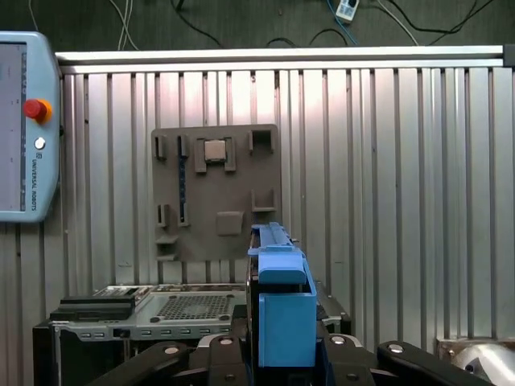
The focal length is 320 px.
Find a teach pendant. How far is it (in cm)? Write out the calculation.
Position in the image: (24, 129)
Opposite edges: (30, 32), (30, 223)
Size in the image = 223 - 32 = 191 px
Physical size ≈ 29.5 cm
Distance from the camera = focal length × physical size / size in the image = 320 × 29.5 / 191 = 49.4 cm
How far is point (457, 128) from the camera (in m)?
0.532
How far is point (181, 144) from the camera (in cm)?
50.1
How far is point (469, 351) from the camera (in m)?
0.513
